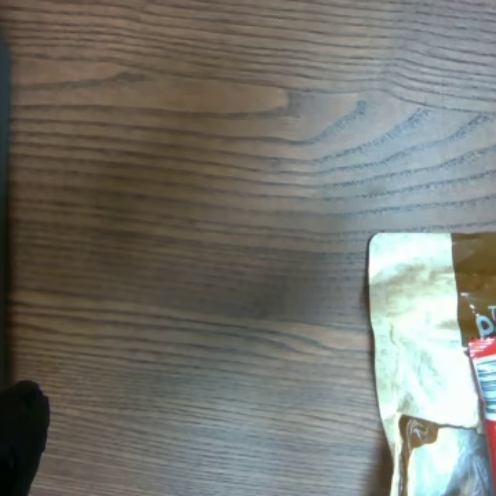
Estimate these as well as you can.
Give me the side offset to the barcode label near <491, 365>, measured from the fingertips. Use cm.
10.6 cm to the right
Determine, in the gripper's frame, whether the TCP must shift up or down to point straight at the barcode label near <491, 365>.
Down
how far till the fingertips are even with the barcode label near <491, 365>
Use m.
About 0.103 m
